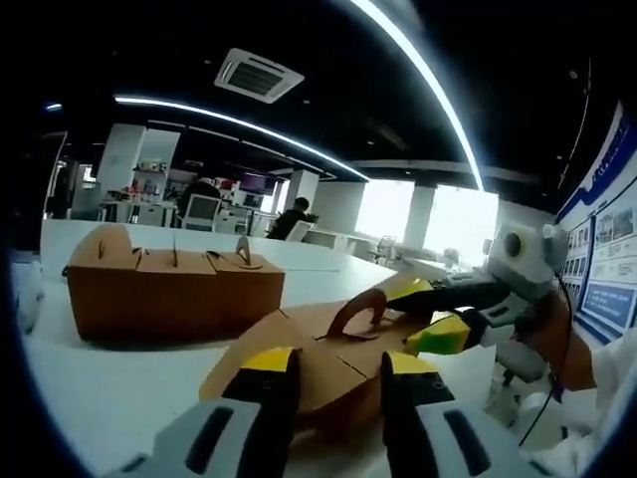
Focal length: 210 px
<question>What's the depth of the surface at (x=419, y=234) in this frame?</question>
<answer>4.38 meters</answer>
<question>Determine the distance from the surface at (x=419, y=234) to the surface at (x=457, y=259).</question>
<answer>1.63 meters</answer>
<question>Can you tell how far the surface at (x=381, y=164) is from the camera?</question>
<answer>4.28 meters</answer>
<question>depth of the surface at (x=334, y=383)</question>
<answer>0.09 meters</answer>
